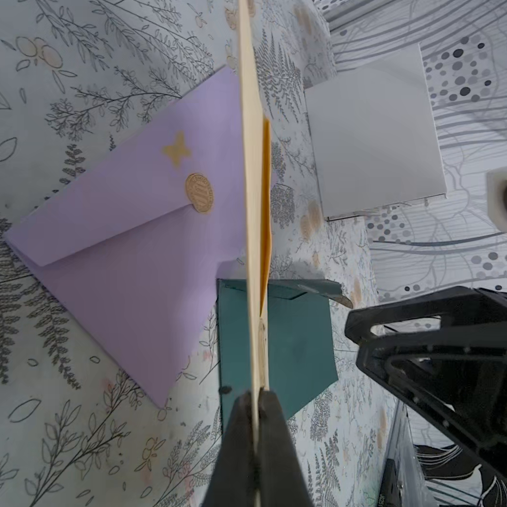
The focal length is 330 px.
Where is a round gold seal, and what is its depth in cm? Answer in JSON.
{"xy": [198, 190], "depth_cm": 22.6}
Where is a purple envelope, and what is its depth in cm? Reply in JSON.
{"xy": [117, 245], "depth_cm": 16.5}
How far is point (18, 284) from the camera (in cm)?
12.5
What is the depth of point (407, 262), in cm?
68.8
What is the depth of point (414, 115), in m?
0.390
